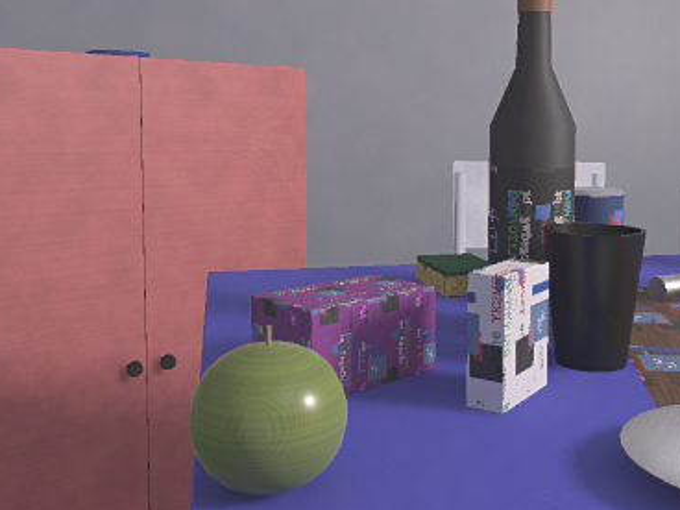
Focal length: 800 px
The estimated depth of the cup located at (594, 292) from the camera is 577 millimeters.
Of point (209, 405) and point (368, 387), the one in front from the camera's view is point (209, 405).
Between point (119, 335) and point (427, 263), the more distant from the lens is point (119, 335).
